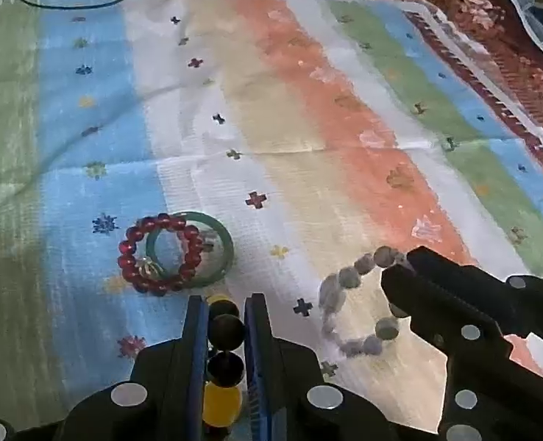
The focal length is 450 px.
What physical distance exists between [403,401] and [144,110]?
0.386 m

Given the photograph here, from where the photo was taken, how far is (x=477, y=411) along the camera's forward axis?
2.91 inches

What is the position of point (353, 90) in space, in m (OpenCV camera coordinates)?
(0.119, -0.183, 0.621)

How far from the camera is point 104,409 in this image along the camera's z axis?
0.071m

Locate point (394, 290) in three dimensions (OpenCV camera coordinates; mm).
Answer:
(48, 28, 172)

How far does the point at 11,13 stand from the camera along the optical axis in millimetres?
525

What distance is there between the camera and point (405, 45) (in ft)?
2.548

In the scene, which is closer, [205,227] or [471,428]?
[471,428]

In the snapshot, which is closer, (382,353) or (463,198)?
(382,353)

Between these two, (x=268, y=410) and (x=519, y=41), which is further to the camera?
(x=519, y=41)

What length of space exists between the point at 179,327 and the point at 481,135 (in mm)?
560

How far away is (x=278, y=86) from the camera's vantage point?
570 millimetres

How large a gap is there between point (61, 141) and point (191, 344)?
38.7 cm

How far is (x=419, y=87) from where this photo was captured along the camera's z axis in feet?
2.270

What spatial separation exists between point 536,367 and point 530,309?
329 millimetres

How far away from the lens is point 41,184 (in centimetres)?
37.7

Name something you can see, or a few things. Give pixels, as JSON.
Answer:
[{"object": "yellow-and-dark bead bracelet", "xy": [225, 378]}, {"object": "green bangle", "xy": [210, 249]}, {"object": "red bead bracelet", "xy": [160, 254]}]

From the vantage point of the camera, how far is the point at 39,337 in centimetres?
29.1
